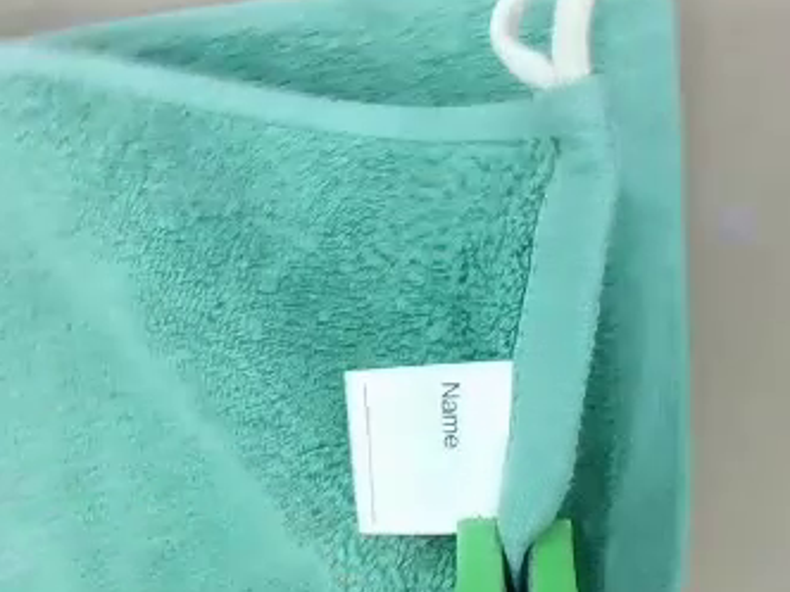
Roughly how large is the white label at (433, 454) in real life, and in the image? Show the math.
True size ≈ 2.9 cm
Opposite edges: (428, 367), (438, 535)
Size in the image = √((438 − 428)² + (535 − 367)²) = 168 px
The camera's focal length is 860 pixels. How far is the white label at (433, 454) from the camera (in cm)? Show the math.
Depth = focal length × true size ÷ size in the image = 860 × 2.9 ÷ 168 = 14.8 cm
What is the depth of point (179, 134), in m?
0.192
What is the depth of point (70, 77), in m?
0.192
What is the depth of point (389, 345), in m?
0.204
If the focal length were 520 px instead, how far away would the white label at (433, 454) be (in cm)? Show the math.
Depth = focal length × true size ÷ size in the image = 520 × 2.9 ÷ 168 = 9.0 cm
